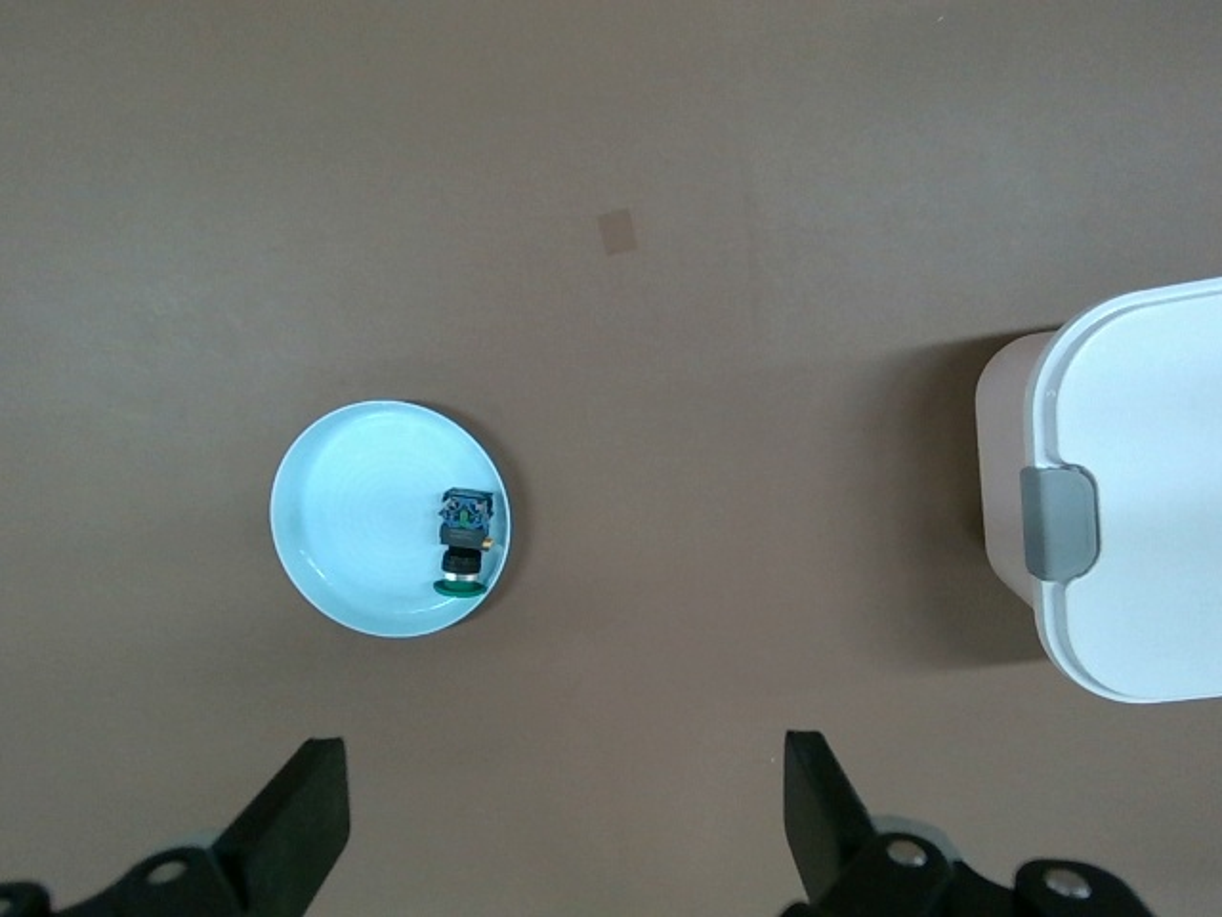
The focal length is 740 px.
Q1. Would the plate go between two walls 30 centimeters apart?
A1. Yes

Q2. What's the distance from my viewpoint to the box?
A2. 39.8 centimeters

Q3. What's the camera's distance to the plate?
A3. 57.6 centimeters

